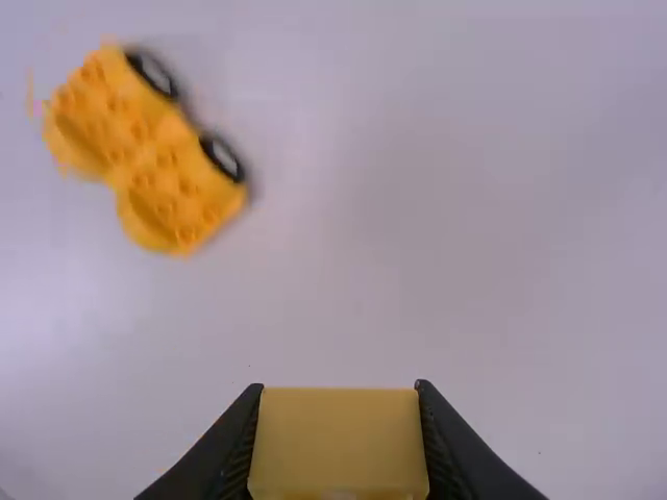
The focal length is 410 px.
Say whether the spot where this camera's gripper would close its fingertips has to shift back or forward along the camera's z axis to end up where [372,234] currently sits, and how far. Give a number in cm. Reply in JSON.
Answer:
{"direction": "forward", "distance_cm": 12.1}

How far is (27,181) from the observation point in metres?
0.22

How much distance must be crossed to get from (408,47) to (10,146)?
211mm

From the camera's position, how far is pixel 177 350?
0.24 m

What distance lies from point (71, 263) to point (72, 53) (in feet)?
0.36

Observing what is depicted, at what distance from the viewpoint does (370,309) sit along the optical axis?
0.748ft

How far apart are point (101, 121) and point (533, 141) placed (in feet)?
0.67

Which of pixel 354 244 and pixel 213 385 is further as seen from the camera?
pixel 213 385

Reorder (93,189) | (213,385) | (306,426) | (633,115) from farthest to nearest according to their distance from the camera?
1. (213,385)
2. (93,189)
3. (633,115)
4. (306,426)

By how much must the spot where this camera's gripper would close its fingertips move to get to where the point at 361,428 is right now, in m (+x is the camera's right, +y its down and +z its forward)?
(0.004, -0.002, -0.018)

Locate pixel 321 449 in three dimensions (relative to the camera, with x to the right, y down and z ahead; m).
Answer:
(-0.002, 0.035, 0.074)

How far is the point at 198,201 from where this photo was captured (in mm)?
194

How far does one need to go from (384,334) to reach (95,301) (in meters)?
0.17

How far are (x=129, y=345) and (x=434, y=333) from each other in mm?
180

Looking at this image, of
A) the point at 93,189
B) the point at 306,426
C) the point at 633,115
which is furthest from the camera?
the point at 93,189

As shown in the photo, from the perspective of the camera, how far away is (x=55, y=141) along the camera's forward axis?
0.18 m

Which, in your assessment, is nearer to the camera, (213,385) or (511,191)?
(511,191)

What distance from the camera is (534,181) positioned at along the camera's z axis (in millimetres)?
202

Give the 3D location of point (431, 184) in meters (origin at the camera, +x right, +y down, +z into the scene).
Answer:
(0.049, -0.035, 0.206)

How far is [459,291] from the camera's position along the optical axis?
8.72 inches

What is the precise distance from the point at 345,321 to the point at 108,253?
0.14m

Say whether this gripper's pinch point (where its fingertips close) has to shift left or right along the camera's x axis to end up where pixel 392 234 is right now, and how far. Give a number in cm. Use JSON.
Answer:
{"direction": "right", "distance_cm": 2.9}

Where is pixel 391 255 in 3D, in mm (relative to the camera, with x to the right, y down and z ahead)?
(30, 0, 218)

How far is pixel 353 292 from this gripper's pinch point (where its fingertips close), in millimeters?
132

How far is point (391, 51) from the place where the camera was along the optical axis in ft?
0.62

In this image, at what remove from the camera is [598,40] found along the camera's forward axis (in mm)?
183

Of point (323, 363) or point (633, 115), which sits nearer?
point (633, 115)
